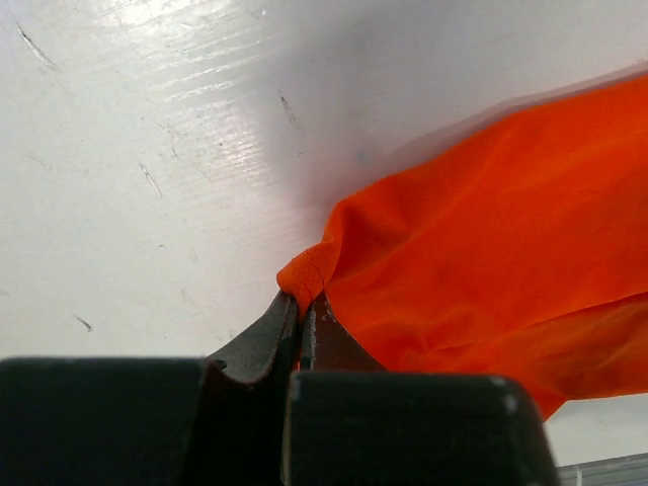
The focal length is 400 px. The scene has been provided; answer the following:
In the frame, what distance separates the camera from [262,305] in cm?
21.2

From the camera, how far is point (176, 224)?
177 mm

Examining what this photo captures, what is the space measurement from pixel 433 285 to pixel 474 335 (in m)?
0.042

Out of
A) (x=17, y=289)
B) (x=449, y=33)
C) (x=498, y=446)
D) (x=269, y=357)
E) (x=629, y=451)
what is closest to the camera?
(x=498, y=446)

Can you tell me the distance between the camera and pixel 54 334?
0.726ft

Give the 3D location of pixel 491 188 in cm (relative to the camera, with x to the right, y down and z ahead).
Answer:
(7.1, -2.4, 16.6)

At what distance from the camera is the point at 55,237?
0.588 ft

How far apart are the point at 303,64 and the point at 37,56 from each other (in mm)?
90

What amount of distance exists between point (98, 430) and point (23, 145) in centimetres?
16.5

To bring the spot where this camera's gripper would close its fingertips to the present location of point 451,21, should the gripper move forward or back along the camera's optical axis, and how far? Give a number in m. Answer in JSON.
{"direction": "back", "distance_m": 0.019}

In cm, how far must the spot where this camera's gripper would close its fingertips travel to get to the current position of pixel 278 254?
4.6

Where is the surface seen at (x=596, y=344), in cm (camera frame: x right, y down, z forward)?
(15.9, 5.7, 22.6)

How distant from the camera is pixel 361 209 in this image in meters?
0.164

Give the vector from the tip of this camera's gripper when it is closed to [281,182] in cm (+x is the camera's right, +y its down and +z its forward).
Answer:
(-1.1, -4.4, 1.7)

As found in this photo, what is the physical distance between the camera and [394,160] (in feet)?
0.529

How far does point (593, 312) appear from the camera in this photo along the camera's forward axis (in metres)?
0.209

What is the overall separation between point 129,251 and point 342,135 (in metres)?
0.114

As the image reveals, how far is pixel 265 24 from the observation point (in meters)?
0.129

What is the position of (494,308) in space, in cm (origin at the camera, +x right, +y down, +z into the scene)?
(9.0, 3.3, 20.6)

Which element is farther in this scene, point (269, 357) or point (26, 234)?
point (26, 234)

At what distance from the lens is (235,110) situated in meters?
0.146

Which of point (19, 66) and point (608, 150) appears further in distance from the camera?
point (608, 150)

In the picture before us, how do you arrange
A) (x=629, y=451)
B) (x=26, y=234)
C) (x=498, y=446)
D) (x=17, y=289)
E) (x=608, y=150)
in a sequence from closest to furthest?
(x=498, y=446)
(x=608, y=150)
(x=26, y=234)
(x=17, y=289)
(x=629, y=451)

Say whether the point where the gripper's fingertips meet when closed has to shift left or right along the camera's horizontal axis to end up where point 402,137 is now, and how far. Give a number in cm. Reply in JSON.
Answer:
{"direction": "right", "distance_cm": 3.7}

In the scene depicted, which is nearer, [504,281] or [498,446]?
[498,446]

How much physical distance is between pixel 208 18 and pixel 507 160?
122 millimetres

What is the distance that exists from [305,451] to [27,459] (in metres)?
0.021
